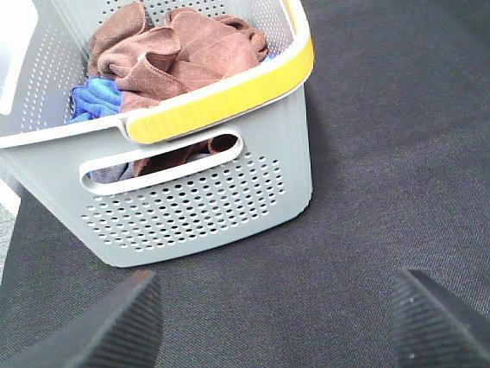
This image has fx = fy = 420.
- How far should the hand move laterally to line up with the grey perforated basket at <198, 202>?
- Left: 0.062 m.
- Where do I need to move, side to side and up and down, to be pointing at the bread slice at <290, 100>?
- Bread slice not found.
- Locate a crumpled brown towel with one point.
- <172, 52>
